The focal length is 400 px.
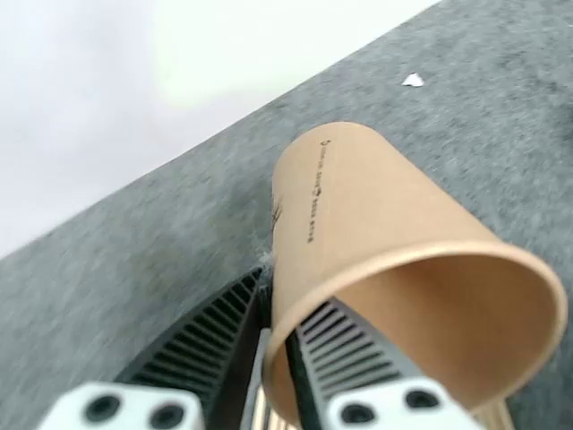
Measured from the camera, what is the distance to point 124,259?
1.073 feet

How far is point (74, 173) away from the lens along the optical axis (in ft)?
1.039

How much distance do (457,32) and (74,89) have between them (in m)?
0.244

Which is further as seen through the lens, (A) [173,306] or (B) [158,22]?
(A) [173,306]

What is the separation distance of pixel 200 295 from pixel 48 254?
0.559 ft

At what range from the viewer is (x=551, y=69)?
0.770 feet

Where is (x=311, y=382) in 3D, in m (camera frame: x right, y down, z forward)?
(0.005, 0.035, 0.083)

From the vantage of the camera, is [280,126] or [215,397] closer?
[215,397]

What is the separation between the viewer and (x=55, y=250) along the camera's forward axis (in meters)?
0.363

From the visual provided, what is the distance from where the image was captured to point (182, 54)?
0.250 meters

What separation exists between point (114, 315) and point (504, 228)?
0.917 ft

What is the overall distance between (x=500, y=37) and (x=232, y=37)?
0.546ft

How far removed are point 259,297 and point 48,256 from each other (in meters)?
0.317

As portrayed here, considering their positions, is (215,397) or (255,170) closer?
(215,397)

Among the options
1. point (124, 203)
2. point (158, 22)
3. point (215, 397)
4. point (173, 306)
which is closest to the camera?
point (215, 397)

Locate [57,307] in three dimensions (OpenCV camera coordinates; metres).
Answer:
(-0.193, 0.079, 0.343)

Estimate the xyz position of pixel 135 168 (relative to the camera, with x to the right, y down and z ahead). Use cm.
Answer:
(-12.4, -3.7, 33.4)

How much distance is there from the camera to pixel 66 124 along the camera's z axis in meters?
0.272

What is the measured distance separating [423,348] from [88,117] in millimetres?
248

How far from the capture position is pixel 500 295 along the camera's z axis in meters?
0.129

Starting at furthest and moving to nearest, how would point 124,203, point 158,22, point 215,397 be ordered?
1. point 124,203
2. point 158,22
3. point 215,397

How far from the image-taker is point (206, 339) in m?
0.099

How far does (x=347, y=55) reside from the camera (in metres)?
0.293
